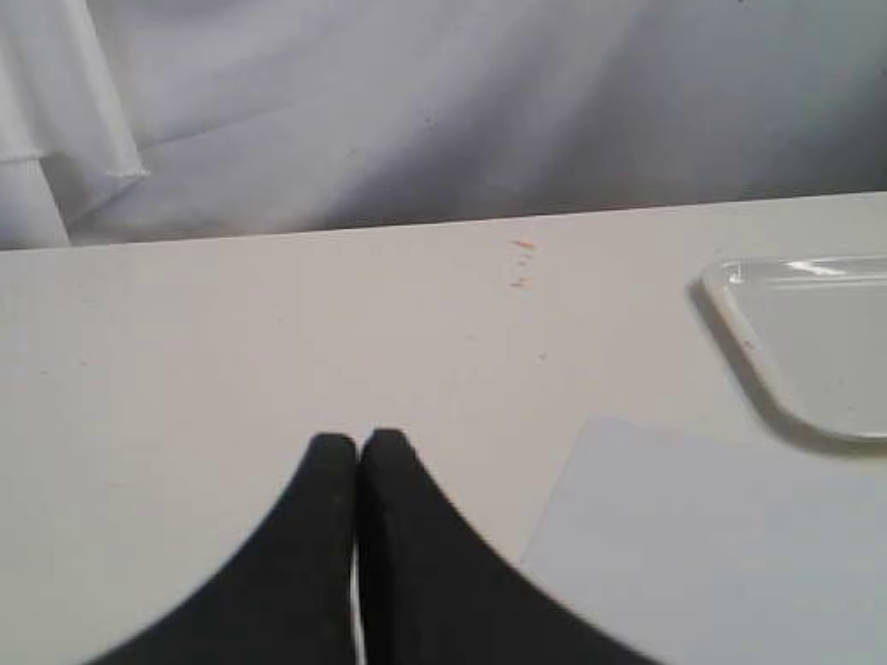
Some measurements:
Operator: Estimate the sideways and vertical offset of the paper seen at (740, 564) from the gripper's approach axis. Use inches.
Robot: Right: 6.3 in and down: 6.2 in.
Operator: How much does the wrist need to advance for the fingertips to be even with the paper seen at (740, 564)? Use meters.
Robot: 0.194 m.
